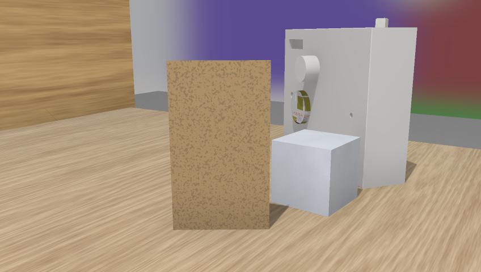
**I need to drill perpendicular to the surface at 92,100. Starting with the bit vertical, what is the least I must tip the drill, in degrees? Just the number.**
90

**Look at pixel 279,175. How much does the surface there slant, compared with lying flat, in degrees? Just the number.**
90

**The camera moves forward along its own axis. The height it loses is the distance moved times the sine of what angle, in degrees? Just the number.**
13

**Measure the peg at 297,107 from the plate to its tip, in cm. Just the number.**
0.7

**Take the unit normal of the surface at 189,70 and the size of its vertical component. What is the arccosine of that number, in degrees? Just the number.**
90

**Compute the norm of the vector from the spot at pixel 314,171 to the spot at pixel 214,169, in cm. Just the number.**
8.3

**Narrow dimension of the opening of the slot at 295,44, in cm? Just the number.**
1.1

